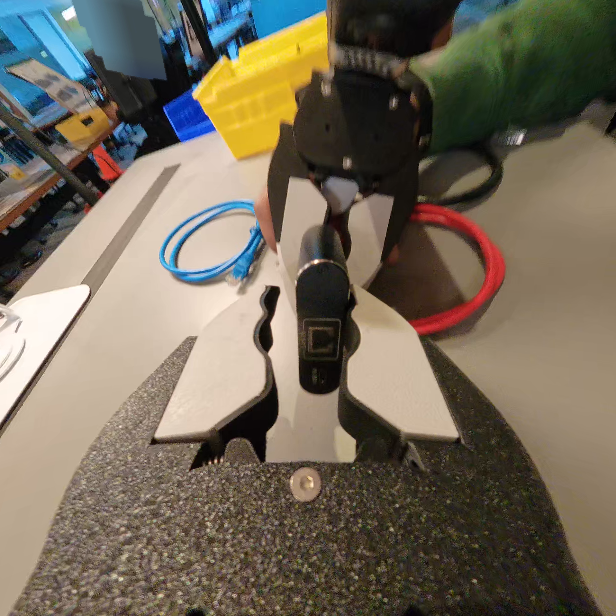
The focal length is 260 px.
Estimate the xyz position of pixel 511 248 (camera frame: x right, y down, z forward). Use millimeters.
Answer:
(153, -45, 197)

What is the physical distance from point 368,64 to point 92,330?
0.351m

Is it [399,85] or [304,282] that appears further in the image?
[399,85]

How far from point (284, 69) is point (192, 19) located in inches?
48.52

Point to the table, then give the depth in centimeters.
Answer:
[533, 384], 14.3 centimeters

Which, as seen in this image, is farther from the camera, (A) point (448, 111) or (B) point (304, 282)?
(A) point (448, 111)

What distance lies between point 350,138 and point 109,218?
51.1 centimetres

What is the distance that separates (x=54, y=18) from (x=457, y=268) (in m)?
8.281

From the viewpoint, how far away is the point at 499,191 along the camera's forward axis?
23.4cm

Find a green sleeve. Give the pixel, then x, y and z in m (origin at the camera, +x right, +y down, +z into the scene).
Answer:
(520, 76), at (0.175, -0.191, 0.215)

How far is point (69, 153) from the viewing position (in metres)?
1.689

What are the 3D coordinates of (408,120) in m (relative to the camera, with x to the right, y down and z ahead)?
(0.059, -0.110, 0.153)

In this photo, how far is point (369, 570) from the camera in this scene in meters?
0.040

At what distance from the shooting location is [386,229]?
0.166 m

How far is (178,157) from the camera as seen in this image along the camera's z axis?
571 mm

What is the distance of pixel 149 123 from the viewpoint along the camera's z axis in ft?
6.046

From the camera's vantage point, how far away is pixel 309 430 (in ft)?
0.534

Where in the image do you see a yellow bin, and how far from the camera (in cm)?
(263, 103), 38.6 cm

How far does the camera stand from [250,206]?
32.9cm

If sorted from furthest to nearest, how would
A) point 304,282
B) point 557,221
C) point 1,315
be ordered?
point 1,315
point 557,221
point 304,282
